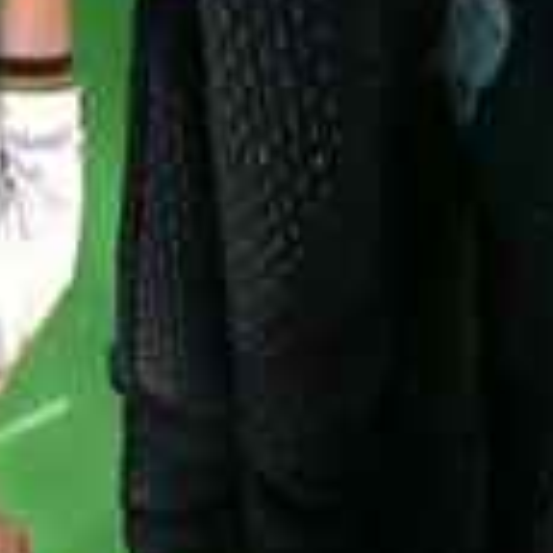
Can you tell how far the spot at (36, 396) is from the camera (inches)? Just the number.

49.8

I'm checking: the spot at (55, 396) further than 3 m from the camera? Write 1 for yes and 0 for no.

0

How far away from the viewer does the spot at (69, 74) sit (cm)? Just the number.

77.2

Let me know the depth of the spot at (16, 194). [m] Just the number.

0.764

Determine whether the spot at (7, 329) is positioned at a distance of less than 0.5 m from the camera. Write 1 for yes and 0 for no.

0

